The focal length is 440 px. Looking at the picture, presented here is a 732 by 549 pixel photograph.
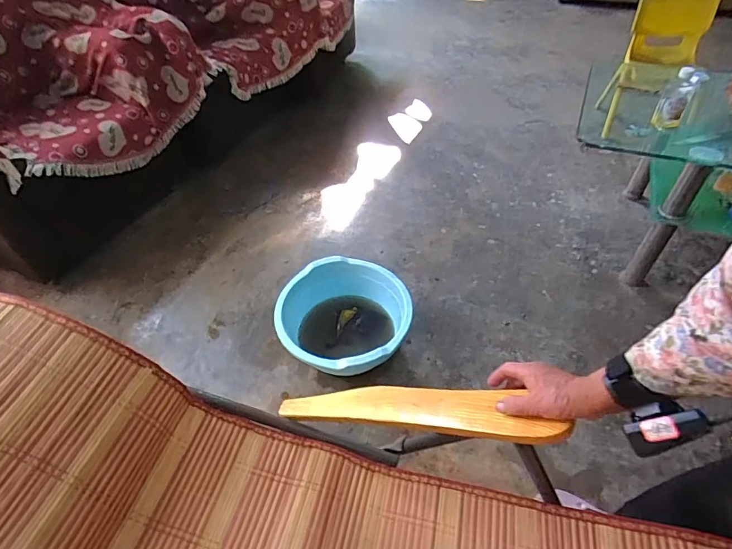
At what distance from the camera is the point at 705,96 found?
1.441 m

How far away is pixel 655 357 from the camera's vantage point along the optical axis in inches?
16.78

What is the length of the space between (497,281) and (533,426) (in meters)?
1.027

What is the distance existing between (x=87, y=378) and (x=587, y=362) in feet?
4.028

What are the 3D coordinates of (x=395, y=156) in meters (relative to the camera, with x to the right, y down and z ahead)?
(0.139, -0.575, 2.131)

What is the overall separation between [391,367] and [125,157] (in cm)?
126.6

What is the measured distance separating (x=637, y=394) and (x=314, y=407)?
0.449 m

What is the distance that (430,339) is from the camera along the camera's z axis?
1.330 meters

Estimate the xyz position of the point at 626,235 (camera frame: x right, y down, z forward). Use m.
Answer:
(0.940, -0.140, 1.611)

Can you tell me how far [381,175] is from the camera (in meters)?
2.054

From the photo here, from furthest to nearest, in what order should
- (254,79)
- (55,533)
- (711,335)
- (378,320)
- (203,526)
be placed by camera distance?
(254,79) > (378,320) > (203,526) > (55,533) > (711,335)

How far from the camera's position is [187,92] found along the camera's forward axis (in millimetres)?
1743

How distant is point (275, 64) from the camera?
2245 millimetres

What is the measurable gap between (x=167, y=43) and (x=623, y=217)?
1869 mm

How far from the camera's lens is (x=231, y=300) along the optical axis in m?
1.475

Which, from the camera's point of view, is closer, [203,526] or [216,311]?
[203,526]

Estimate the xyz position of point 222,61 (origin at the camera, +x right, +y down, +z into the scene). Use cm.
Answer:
(-66.2, -97.9, 197.4)

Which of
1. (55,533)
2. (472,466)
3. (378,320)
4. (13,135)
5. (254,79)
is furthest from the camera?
(254,79)

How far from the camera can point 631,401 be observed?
45.5 centimetres

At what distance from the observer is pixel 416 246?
5.411ft

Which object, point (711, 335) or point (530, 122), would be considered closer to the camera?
point (711, 335)

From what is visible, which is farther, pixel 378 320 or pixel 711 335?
pixel 378 320

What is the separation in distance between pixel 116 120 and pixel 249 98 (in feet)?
2.365
